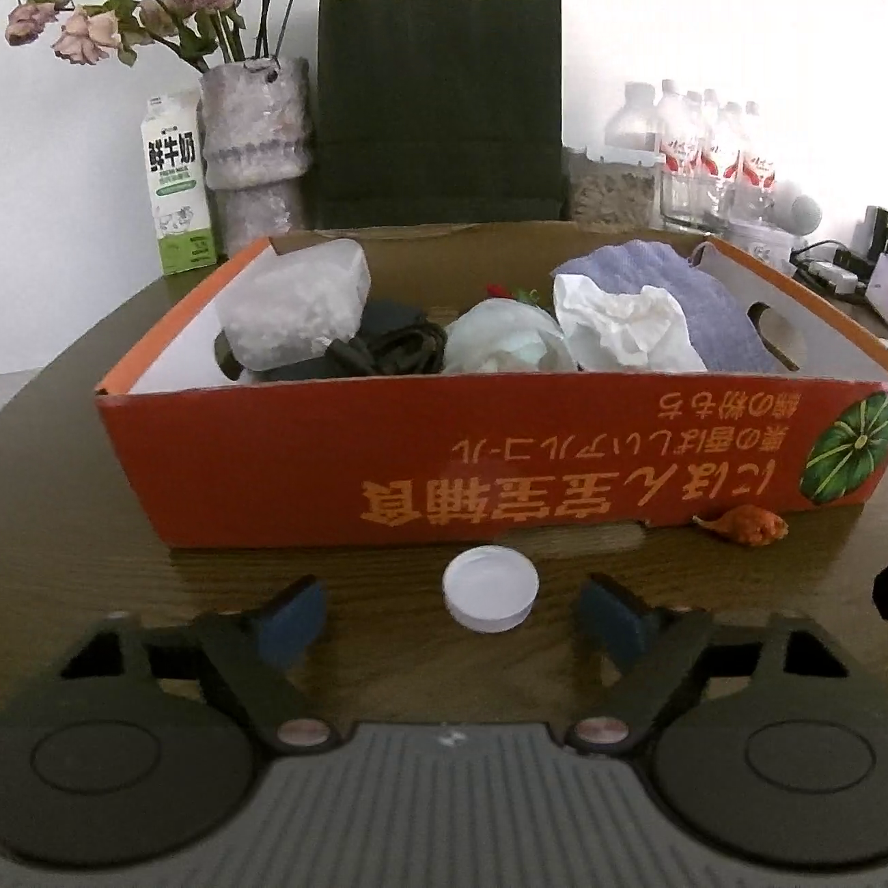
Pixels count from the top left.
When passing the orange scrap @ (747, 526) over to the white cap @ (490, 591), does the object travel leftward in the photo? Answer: yes
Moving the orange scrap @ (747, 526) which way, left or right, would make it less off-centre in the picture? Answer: left
